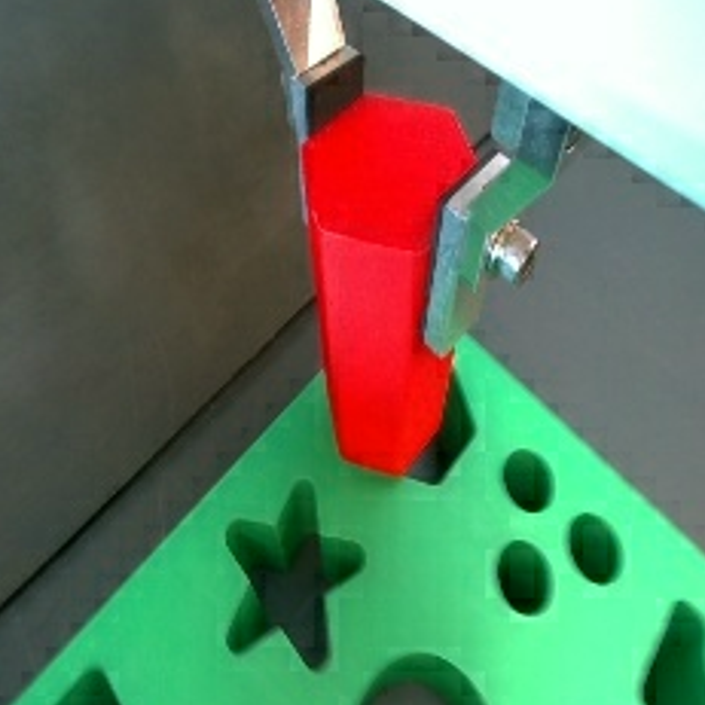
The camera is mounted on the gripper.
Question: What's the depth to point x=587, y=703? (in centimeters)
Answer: About 16.5 cm.

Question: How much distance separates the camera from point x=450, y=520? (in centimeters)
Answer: About 19.5 cm.

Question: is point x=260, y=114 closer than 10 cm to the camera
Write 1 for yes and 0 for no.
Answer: 0

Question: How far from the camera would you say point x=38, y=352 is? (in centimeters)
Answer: About 22.2 cm.

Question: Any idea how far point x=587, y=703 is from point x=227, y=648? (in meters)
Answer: About 0.129 m.

